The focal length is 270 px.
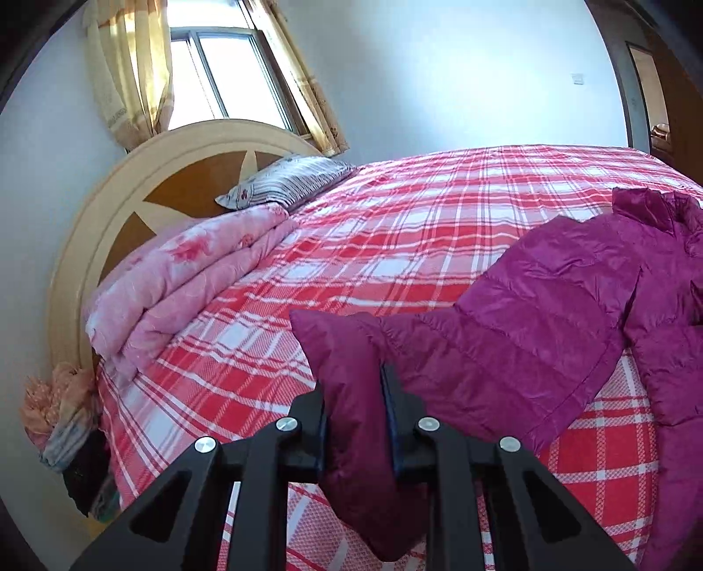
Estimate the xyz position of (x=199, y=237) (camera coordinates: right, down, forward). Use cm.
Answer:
(-32.0, -13.3, 48.2)

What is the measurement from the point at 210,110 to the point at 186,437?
1.515 meters

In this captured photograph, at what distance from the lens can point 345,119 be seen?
6.360 feet

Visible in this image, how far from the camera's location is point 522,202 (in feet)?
1.393

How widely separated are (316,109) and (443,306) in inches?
67.60

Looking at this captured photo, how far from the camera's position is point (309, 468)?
6.4cm

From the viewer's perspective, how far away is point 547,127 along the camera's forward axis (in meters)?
1.339

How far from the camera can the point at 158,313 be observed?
1.272 feet

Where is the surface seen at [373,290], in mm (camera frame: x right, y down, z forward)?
(24, -14, 336)

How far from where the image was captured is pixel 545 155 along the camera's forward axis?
27.29 inches

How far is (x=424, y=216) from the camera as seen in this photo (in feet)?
1.571

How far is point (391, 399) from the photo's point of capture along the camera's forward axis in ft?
0.292

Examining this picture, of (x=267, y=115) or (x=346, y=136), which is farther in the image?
(x=346, y=136)

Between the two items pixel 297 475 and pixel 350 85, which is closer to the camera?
pixel 297 475

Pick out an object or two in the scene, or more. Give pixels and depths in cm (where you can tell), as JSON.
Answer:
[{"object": "folded pink floral quilt", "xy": [189, 281], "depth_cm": 45.6}, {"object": "striped pillow", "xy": [290, 180], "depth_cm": 95.0}, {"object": "round headboard", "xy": [75, 264]}, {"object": "jacket", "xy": [672, 272]}]

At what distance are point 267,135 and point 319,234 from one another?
1.000 m

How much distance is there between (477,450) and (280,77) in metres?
2.074

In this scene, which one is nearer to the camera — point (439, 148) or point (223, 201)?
point (223, 201)
